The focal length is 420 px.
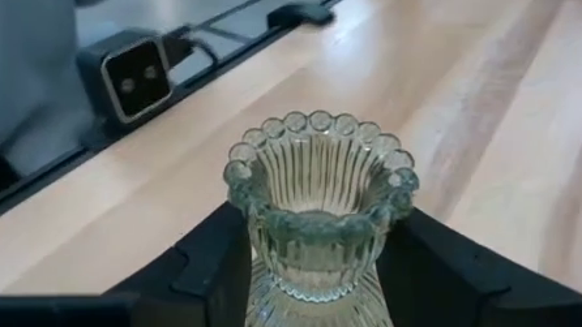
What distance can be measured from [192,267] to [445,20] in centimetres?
37.1

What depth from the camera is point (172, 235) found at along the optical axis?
0.649ft

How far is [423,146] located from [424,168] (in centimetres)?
1.9

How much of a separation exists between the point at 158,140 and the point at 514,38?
11.28 inches

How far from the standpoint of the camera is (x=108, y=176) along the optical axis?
0.757 feet

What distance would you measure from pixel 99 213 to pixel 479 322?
19.3 centimetres

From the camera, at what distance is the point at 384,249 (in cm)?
9.6

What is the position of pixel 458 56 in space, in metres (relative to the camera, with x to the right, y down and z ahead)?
(0.125, -0.081, 0.319)

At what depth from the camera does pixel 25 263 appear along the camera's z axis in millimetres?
188

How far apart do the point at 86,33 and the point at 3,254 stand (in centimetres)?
64.3

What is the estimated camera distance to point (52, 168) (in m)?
0.239

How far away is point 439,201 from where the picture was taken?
0.208m

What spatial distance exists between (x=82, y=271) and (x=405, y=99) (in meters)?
0.210

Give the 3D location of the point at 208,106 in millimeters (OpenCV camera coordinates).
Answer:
(-56, -39, 281)

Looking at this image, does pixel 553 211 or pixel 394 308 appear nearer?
pixel 394 308

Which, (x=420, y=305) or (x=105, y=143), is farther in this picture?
(x=105, y=143)

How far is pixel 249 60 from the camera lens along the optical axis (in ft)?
1.080

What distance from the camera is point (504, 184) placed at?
0.215 meters

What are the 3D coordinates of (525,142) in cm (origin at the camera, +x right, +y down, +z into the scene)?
(12.9, -1.2, 23.9)

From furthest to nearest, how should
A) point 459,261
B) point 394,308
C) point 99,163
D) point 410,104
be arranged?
point 410,104, point 99,163, point 394,308, point 459,261

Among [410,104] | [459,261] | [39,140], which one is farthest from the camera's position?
[39,140]

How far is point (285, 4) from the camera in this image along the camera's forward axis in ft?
1.330

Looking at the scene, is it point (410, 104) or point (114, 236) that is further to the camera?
point (410, 104)
